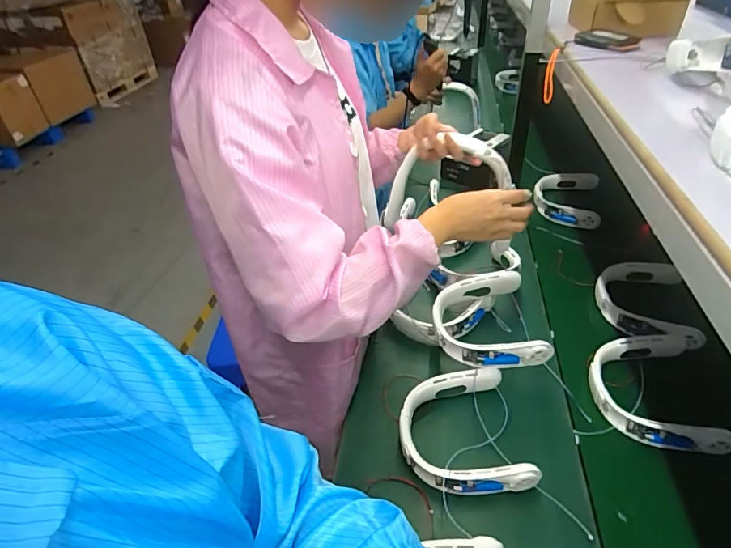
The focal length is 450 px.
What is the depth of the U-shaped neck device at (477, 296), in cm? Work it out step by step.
Opposite edges: (438, 342), (550, 342)
Real size ~ 23.3 cm
Apparent size = 550 - 438 = 112 px
Distance = focal length * real size / apparent size = 450 * 23.3 / 112 = 93.6 cm
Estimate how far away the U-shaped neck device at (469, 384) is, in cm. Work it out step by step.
Opposite edges: (408, 465), (536, 466)
Real size ~ 22.6 cm
Apparent size = sqrt((536 - 408)**2 + (466 - 465)**2) = 128 px
Distance = focal length * real size / apparent size = 450 * 22.6 / 128 = 79.5 cm
